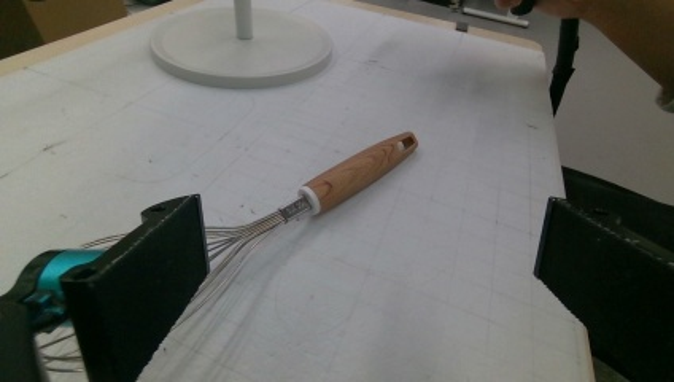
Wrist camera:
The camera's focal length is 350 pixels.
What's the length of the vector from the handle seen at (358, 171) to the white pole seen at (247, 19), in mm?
264 millimeters.

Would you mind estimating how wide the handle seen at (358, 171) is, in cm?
2.3 centimeters.

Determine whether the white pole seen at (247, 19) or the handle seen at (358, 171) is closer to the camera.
The handle.

